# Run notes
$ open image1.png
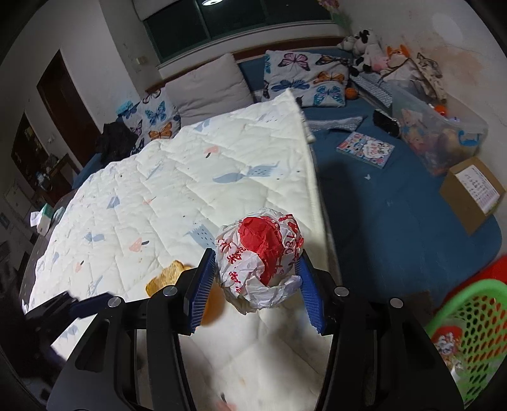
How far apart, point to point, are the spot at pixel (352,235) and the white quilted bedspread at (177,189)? The 3D distance between the spot at pixel (352,235) and the white quilted bedspread at (177,189) comes to 0.443 m.
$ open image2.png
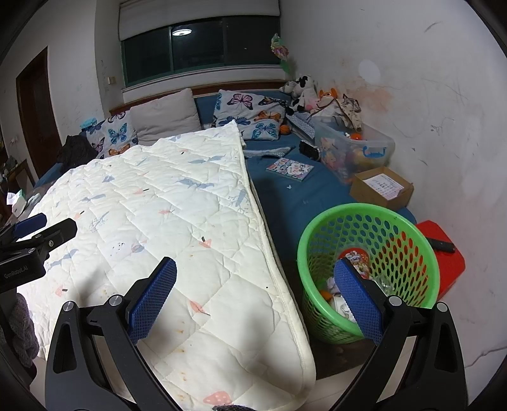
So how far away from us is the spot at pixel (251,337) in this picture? Relative to the camera, the spot at pixel (251,337) sits at a depth of 0.158 m.
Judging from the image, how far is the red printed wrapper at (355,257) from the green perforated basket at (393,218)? The 3D distance between the red printed wrapper at (355,257) and the green perforated basket at (393,218) comes to 0.114 m.
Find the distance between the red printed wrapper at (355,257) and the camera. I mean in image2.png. The distance from the camera to the red printed wrapper at (355,257) is 0.356 m.
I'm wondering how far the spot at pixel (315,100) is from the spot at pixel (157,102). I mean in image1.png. The vector from the spot at pixel (157,102) to the spot at pixel (315,100) has a length of 1.202 m.
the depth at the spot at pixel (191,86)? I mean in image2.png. The camera sees the spot at pixel (191,86) at a depth of 1.911 m.
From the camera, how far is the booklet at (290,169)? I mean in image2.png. In camera coordinates, the booklet at (290,169) has a depth of 1.014 m.
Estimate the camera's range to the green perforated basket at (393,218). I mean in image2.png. The distance from the camera to the green perforated basket at (393,218) is 0.328 m.
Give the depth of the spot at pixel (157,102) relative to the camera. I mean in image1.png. The depth of the spot at pixel (157,102) is 1.278 m.
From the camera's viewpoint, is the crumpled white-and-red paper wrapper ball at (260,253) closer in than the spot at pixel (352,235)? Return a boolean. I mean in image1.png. true
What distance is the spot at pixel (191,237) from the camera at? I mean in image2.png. From the lens, the spot at pixel (191,237) is about 0.266 m away.
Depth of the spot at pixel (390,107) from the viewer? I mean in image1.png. The depth of the spot at pixel (390,107) is 0.690 m.
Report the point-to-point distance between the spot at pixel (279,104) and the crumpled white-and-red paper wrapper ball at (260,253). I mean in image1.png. A straight line from the spot at pixel (279,104) to the crumpled white-and-red paper wrapper ball at (260,253) would be 0.341 m long.
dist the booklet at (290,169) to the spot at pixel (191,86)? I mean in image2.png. The spot at pixel (191,86) lies at a distance from the booklet at (290,169) of about 1.778 m.
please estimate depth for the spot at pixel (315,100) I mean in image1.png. The spot at pixel (315,100) sits 1.038 m from the camera.
